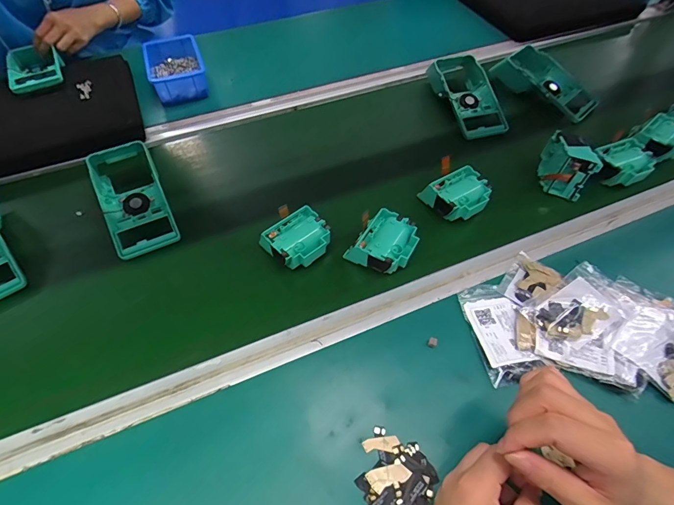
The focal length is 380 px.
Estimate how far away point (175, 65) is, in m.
0.69
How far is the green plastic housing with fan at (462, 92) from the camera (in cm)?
69.1
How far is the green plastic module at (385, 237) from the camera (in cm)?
49.3
